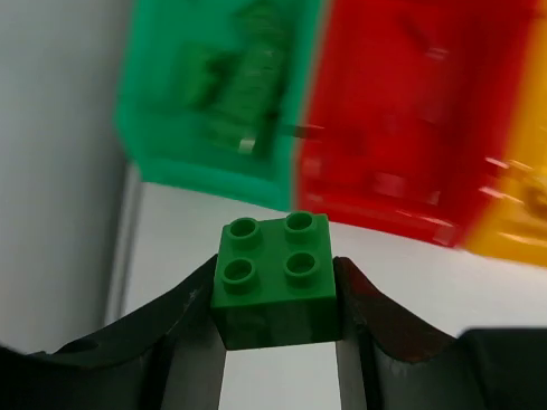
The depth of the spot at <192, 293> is 10.6 centimetres.
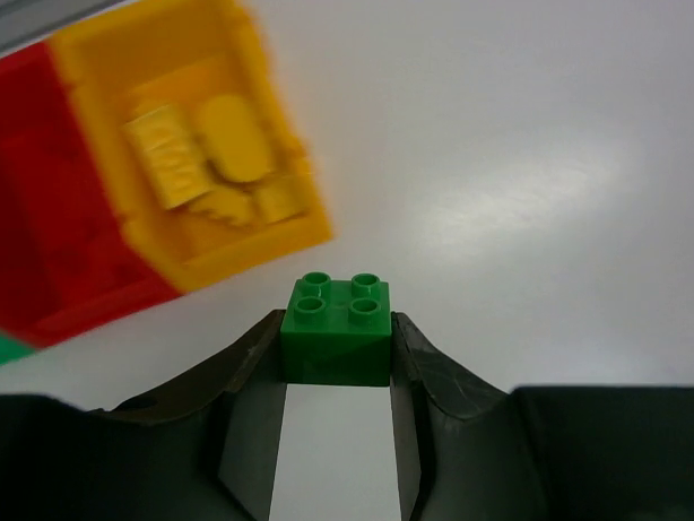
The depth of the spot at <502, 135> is 33.8 centimetres.
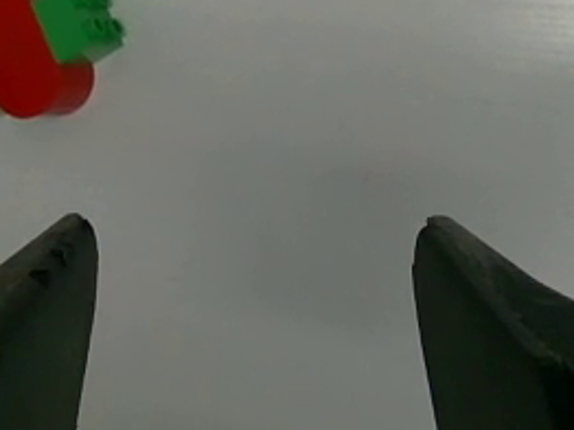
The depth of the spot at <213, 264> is 40.2 centimetres.
